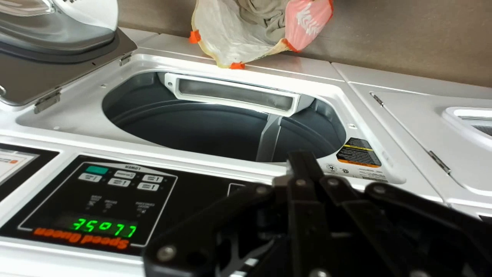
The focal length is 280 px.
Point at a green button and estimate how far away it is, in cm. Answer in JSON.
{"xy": [94, 169], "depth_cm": 35.5}
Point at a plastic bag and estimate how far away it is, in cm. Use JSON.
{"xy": [246, 30], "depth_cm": 102.2}
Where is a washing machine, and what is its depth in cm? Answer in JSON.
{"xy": [98, 100], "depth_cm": 56.2}
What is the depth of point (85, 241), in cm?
27.0
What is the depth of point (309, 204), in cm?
10.4
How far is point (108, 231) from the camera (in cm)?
28.2
